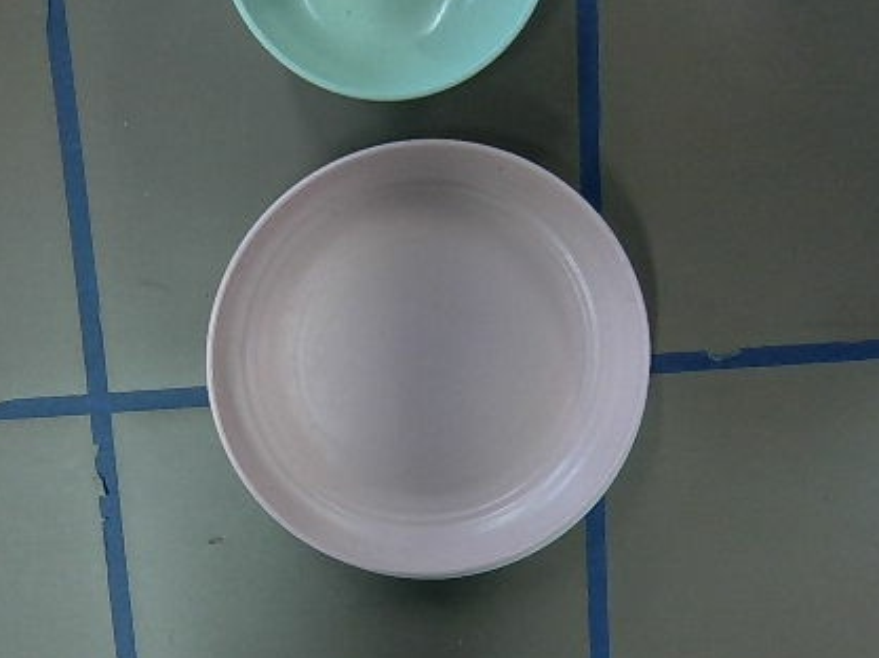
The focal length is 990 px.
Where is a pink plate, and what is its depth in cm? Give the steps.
Location: (428, 349)
Opposite edges: (207, 358), (648, 358)
Apparent size = 648 − 207 = 441 px
Real size ≈ 20.0 cm
Depth = focal length × real size / apparent size = 990 × 20.0 / 441 = 44.9 cm
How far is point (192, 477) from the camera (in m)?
0.487
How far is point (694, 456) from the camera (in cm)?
49.0
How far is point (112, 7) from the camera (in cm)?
43.9
